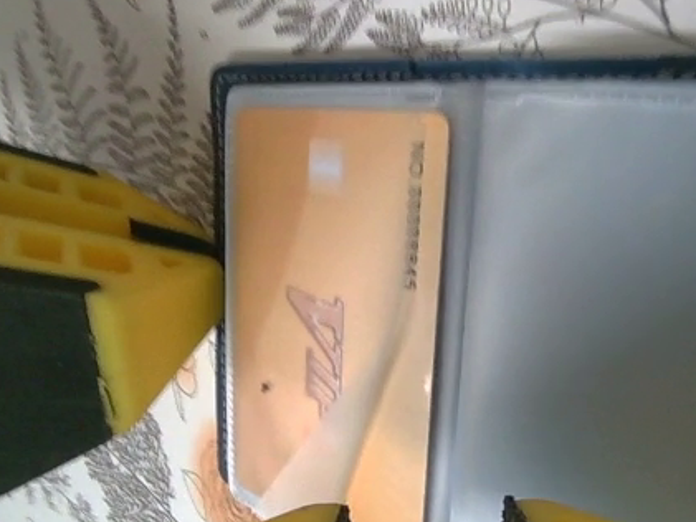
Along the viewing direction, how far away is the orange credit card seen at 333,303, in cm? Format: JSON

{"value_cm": 12.5}

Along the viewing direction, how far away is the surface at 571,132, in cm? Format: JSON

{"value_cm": 9.6}

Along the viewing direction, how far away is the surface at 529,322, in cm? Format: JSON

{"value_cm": 10.3}

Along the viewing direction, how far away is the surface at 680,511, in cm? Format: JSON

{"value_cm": 9.0}

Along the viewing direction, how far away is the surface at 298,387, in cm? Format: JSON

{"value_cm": 13.6}

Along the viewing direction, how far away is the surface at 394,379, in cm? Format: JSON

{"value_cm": 11.8}

